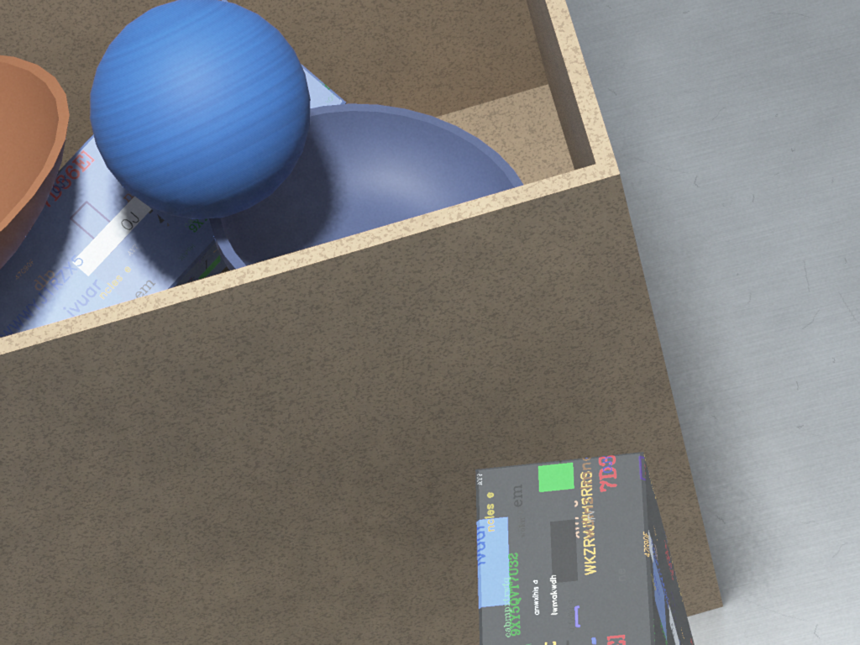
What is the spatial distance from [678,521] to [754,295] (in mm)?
121

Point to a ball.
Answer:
[200, 108]

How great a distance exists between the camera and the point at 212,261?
32.27 inches

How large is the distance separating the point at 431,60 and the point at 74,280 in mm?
177

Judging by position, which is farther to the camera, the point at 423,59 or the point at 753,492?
the point at 423,59

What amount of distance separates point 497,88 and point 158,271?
0.18 metres

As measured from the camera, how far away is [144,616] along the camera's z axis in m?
0.78

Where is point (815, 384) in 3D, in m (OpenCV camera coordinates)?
(0.115, 0.018, 0.877)

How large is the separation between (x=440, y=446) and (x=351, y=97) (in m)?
0.22

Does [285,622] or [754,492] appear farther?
[754,492]

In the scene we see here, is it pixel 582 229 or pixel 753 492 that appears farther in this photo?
pixel 753 492

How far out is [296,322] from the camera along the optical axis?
2.237ft

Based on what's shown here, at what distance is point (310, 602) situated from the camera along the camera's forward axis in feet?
2.60

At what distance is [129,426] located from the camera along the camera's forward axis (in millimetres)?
703

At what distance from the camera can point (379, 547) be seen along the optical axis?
775mm

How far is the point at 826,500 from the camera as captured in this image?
33.70 inches

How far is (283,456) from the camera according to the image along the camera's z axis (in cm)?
72.8

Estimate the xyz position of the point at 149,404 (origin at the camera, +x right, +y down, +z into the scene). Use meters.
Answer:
(-0.066, 0.019, 0.697)
